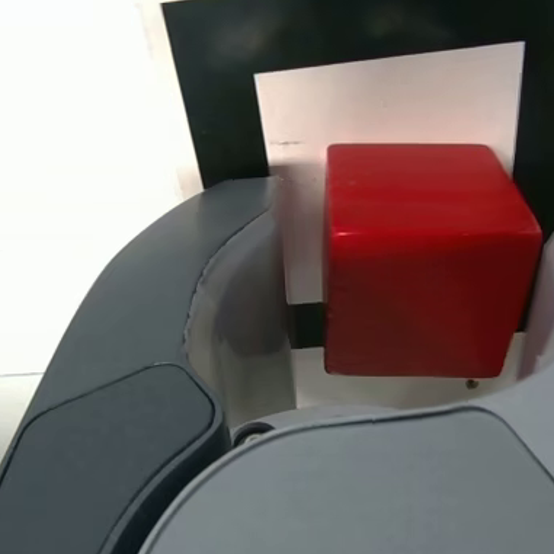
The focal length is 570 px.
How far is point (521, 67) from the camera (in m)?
0.129
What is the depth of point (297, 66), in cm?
13.1
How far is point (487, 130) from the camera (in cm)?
13.7
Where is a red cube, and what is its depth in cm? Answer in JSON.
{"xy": [432, 239], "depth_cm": 10.8}
